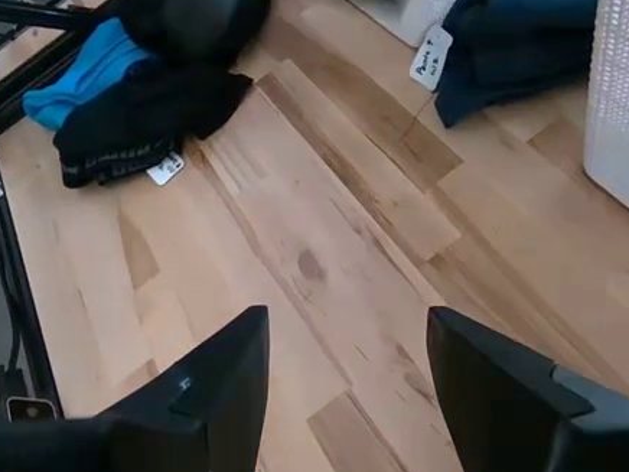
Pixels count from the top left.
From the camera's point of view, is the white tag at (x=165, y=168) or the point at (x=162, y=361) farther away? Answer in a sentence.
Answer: Between the point at (x=162, y=361) and the white tag at (x=165, y=168), the more distant from the lens is the white tag at (x=165, y=168).
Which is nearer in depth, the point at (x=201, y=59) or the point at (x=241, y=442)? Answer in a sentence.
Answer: The nearer to the camera, of the point at (x=201, y=59) and the point at (x=241, y=442), is the point at (x=241, y=442).
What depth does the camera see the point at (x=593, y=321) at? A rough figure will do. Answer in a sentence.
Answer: Measured from the camera, the point at (x=593, y=321) is 31 cm away.
